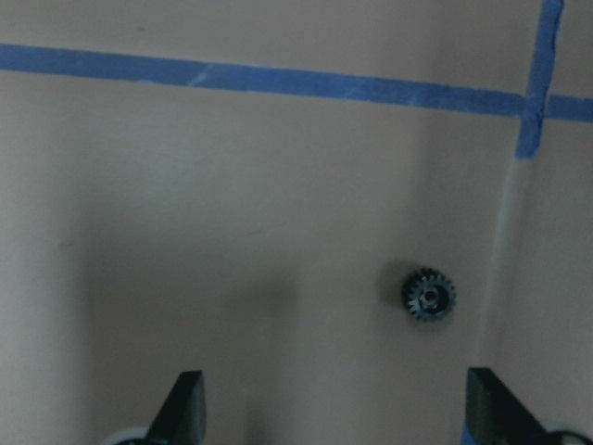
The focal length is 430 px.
### What is the distance that the fingertips are from the small black bearing gear (inches)?
~2.4 inches

